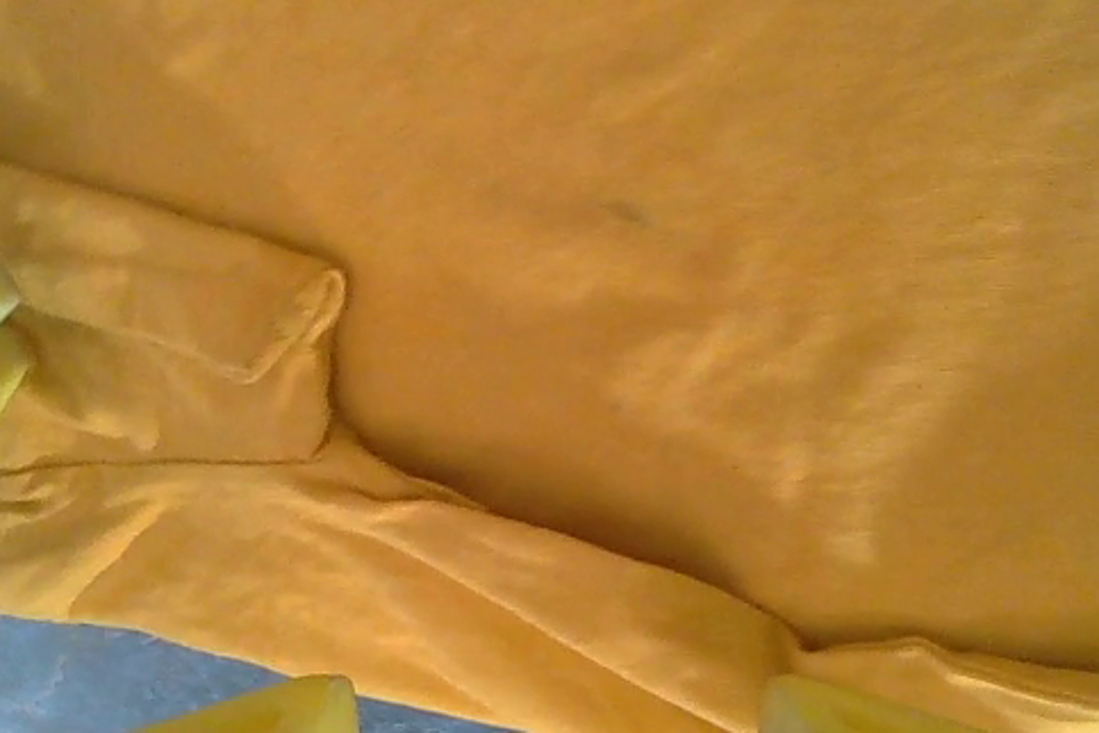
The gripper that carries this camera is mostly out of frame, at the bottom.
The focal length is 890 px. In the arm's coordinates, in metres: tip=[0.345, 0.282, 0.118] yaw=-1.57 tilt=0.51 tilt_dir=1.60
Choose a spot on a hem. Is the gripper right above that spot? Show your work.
Hem: pixel (503, 620)
Spot straight below the gripper: (805, 371)
Offset right in the image ≈ -0.064 m
Offset up in the image ≈ -0.080 m
Image right, in the arm's axes = (cos(yaw), sin(yaw)) = (cos(-1.57), sin(-1.57)) = (0.001, -1.000)
Image up, in the arm's axes = (-sin(yaw), cos(yaw)) = (1.000, 0.001)
Move = offset right × image right + offset up × image up = -0.064 × (0.001, -1.000) + (-0.080) × (1.000, 0.001) = (-0.080, 0.064) m
New position = tip + move = (0.345, 0.282) + (-0.080, 0.064) = (0.265, 0.346) m
Length of the move = √((-0.080)² + 0.064²) = 0.102 m
Lined up (within 0.02 m)? 0.102 ≥ 0.02, so no
